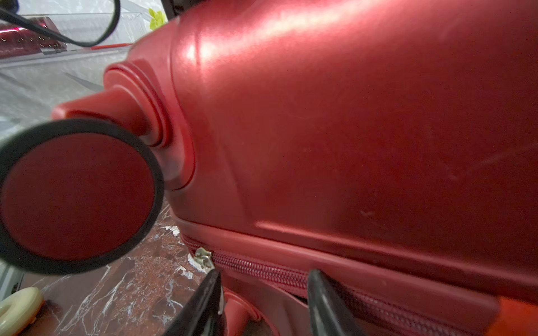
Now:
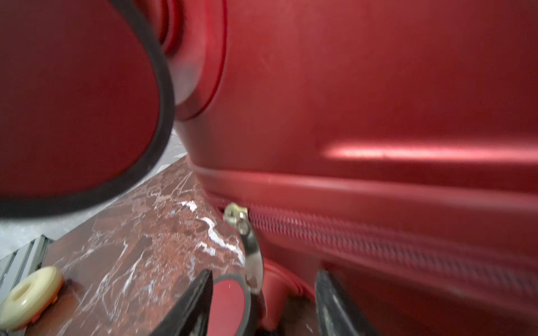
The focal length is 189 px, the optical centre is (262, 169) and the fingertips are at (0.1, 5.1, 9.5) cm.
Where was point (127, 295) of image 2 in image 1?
[106, 316]
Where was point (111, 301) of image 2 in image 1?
[91, 322]
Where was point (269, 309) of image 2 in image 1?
[230, 329]
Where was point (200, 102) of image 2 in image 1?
[182, 182]
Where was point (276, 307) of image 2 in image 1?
[237, 328]
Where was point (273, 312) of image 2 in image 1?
[234, 328]
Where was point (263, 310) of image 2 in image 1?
[225, 329]
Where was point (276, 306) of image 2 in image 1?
[237, 327]
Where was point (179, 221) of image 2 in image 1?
[162, 246]
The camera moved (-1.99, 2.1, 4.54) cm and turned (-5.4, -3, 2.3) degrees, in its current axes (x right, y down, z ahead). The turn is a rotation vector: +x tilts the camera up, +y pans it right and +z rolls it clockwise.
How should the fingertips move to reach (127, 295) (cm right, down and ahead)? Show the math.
Match in image 1: (106, 316)
Lens distortion: small
Corrected for the turn = (106, 316) rotated by (5.4, 3, -2.3) degrees = (136, 290)
Shift in x = 136 - 127 = 9 px, too small to triangulate
Depth ≈ 23.0 cm
Right of the camera ≈ -16.5 cm
Down from the camera ≈ 14.4 cm
From the fingertips = (right, down, depth) - fingertips = (-16.5, 14.4, 23.0) - (0.1, 5.1, 9.5) = (-16.6, 9.3, 13.5) cm
Between the fingers? no
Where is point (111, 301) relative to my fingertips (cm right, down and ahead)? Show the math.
Match in image 1: (91, 322)
Lens distortion: small, but non-square pixels can throw off triangulation
Depth ≈ 23.0 cm
Right of the camera ≈ -18.4 cm
Down from the camera ≈ 15.1 cm
From the fingertips = (right, down, depth) - fingertips = (-18.4, 15.1, 23.0) - (0.1, 5.1, 9.5) = (-18.5, 10.0, 13.5) cm
Between the fingers? no
